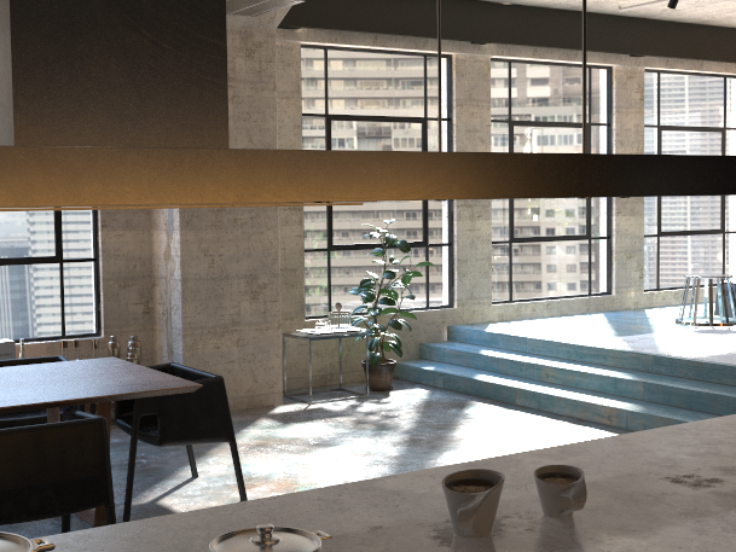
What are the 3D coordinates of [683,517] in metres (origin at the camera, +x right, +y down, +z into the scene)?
(0.74, 0.56, 2.55)

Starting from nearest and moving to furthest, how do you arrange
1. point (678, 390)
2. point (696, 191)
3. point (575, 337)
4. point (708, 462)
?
point (696, 191), point (708, 462), point (678, 390), point (575, 337)

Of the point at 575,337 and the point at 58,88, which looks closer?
the point at 58,88

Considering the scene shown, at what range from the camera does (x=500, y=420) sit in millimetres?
8333

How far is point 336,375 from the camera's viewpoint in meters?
10.1

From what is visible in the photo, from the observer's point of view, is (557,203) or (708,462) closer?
(708,462)

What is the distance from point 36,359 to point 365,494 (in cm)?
457

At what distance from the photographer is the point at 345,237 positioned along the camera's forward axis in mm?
10139

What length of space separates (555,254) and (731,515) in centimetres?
921

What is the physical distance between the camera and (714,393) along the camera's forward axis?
7772 millimetres

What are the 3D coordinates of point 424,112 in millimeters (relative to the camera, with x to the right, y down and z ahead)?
(557, -1607, 10598)

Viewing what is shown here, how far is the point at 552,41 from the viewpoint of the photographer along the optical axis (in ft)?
36.5

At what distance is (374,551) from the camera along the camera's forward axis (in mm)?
2304

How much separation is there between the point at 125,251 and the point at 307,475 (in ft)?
10.1

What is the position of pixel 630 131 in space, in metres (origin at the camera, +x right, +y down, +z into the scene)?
(2.92, -1.62, 12.12)

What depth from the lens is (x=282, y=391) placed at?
910 cm

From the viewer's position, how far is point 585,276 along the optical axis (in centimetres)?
1194

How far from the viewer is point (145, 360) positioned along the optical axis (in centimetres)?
899

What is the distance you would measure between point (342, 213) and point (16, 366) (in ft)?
14.4

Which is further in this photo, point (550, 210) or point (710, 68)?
point (710, 68)

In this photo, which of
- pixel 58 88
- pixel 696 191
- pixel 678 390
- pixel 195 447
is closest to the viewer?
pixel 58 88

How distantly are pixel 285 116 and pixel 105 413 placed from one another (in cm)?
469

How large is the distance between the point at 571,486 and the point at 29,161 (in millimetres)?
1497
